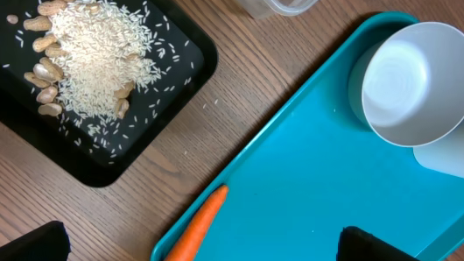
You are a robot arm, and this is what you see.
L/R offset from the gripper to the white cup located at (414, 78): 24 cm to the right
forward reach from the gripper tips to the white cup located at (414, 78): 24 cm
